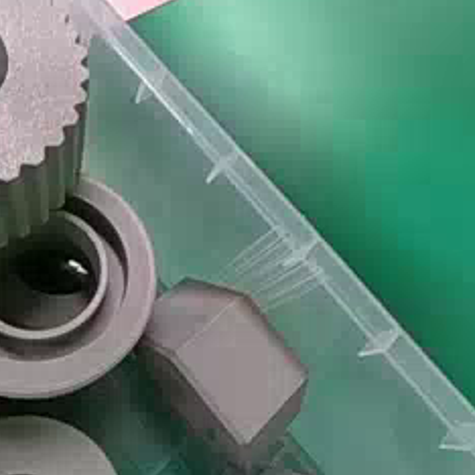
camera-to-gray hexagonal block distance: 0.199 m.
